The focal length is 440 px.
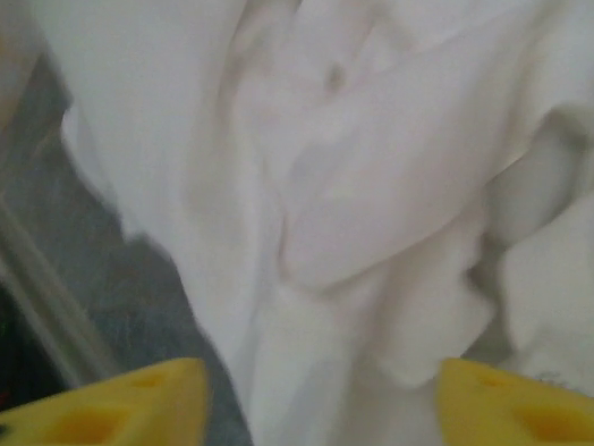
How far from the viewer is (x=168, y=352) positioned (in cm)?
27.2

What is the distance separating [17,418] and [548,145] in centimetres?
18.0

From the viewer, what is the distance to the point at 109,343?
30.9 cm

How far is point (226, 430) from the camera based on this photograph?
9.13 inches

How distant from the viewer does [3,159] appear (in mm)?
500

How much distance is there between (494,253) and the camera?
0.563 feet

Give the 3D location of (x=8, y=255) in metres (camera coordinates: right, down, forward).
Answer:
(-0.275, 0.031, 0.435)

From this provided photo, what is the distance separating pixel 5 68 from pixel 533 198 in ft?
2.045

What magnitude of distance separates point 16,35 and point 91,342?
0.435 meters

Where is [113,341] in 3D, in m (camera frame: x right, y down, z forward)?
(-0.123, 0.079, 0.306)

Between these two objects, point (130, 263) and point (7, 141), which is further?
point (7, 141)

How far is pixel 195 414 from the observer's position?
0.304 feet

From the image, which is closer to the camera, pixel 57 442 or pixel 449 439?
pixel 57 442

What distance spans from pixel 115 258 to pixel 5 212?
0.717 ft

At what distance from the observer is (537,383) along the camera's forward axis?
76 millimetres

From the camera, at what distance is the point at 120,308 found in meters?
0.311

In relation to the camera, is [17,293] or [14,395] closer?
[14,395]

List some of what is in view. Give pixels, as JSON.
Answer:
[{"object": "t-shirt", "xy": [382, 149]}]
